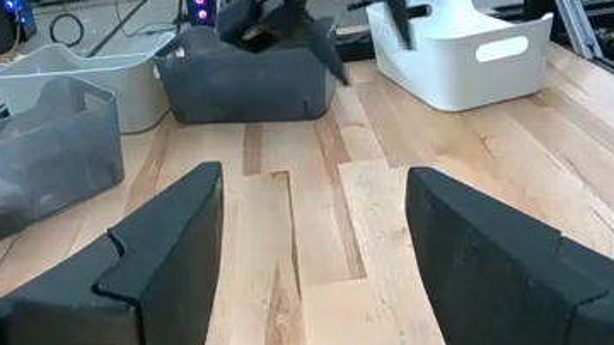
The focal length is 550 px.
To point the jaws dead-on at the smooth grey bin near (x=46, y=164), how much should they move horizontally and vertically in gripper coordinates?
Left by 17.0 centimeters, then down by 13.1 centimeters.
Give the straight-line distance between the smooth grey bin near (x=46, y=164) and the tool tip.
33.7 centimeters.
